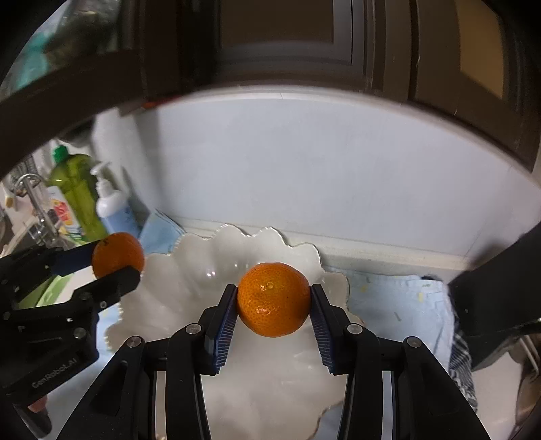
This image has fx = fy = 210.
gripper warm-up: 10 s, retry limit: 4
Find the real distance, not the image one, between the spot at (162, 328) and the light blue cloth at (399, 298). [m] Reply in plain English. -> It comes to 0.332 m.
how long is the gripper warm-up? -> The gripper warm-up is 10 s.
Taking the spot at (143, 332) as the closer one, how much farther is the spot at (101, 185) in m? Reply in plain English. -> 0.041 m behind.
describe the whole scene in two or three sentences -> This looks like a kitchen counter with a pale wall and dark cabinets above it. A white scalloped dish sits on light blue fabric, and a dark gripper holds a round orange item above it. Black robotic hardware, bottles and a faucet are on the left.
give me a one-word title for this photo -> Kitchen
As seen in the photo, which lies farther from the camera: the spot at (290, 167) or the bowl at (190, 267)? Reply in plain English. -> That's the bowl at (190, 267).
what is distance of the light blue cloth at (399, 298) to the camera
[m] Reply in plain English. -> It's 0.255 m away.
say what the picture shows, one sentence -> A black gripper holds a round orange object over a white dish with a scalloped rim, with bottles and a faucet off to the left.
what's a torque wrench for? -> It tightens a bolt or nut to a set torque.
